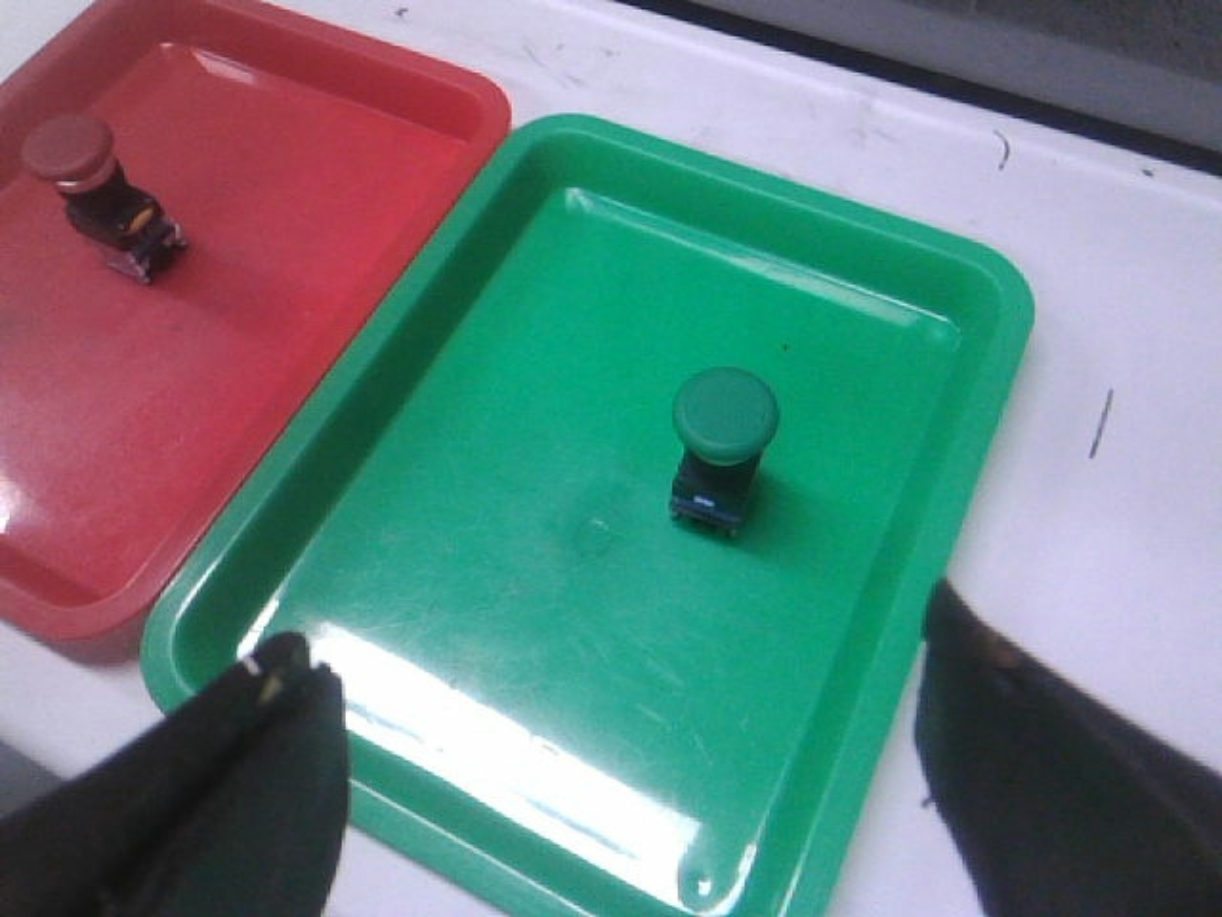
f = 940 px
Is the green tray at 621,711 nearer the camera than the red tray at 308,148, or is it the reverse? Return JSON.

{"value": "green tray"}

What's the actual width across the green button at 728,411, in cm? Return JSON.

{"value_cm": 3.7}

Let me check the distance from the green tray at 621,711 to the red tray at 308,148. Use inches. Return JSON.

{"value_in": 13.4}

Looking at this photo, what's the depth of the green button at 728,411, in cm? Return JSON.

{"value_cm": 33.4}

